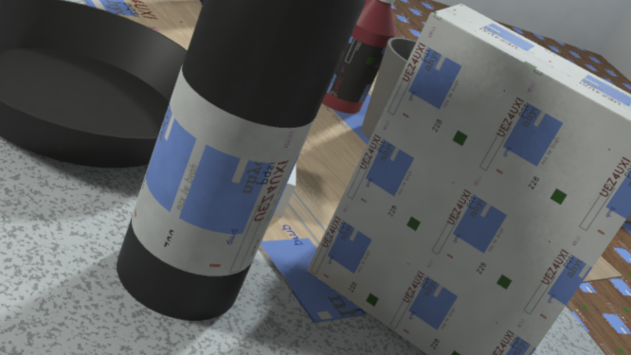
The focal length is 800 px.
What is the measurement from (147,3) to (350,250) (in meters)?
0.502

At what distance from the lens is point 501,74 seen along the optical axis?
0.513m

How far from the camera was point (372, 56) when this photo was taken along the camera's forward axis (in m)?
0.879

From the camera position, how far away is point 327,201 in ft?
2.397

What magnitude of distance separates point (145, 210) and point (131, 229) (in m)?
0.026

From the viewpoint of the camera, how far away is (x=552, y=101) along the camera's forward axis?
503 millimetres

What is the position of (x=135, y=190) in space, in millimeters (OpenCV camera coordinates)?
(-142, 11, 634)

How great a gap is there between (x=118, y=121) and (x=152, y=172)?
212 mm

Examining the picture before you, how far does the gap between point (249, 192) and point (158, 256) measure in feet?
0.250

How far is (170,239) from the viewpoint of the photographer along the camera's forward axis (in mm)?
502

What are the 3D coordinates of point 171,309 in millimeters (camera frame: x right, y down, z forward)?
(-94, 86, 526)

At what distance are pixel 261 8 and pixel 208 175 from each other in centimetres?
10.8

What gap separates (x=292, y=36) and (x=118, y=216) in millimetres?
238

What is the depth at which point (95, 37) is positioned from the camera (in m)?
0.781

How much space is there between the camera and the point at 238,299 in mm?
571

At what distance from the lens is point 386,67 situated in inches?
33.04

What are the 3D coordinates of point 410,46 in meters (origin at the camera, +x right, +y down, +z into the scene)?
(0.105, -0.144, 0.884)

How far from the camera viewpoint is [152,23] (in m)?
0.918
